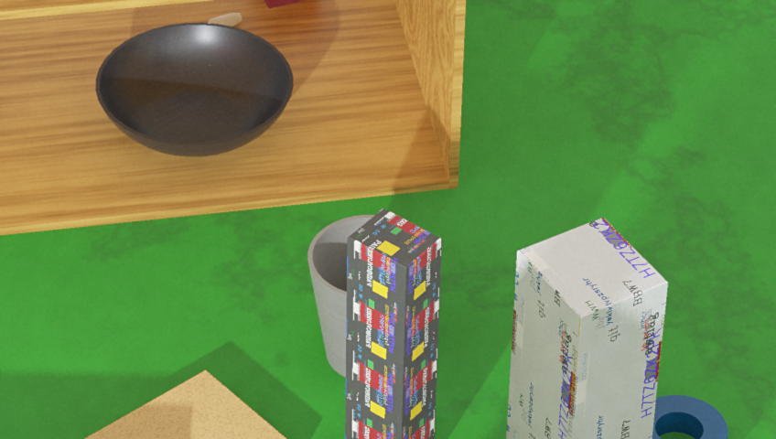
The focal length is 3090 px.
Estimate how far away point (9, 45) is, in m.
2.358
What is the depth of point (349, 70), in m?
2.342
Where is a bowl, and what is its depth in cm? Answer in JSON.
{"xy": [194, 88], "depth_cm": 231.6}
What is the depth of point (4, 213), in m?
2.210
